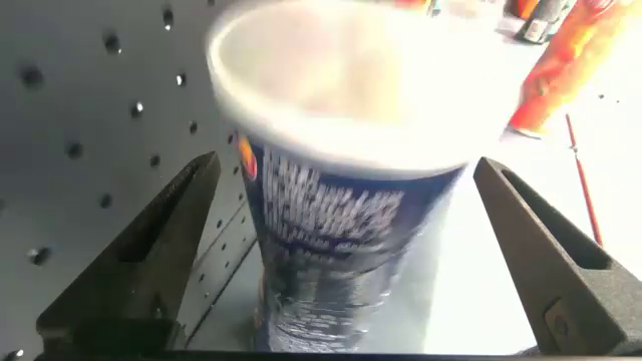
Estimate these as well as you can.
Comparing how far point 507,318 and point 188,140 are from the camera, the farther is point 507,318.
Comparing how far point 131,62 and point 201,283 are from the camera, the farther is point 201,283.
Comparing how far point 106,107 and point 531,252 are from the camera, the farther is point 106,107.
Relative to the camera, point 59,217 sits at a depth of 4.4 inches.
The vector from point 131,62 to point 201,283 has a length of 5.8 inches.
